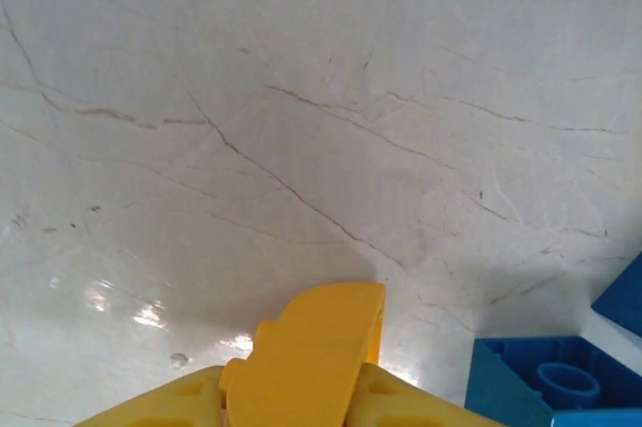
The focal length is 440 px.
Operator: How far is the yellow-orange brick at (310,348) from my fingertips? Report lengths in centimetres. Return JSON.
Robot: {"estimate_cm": 1.6}
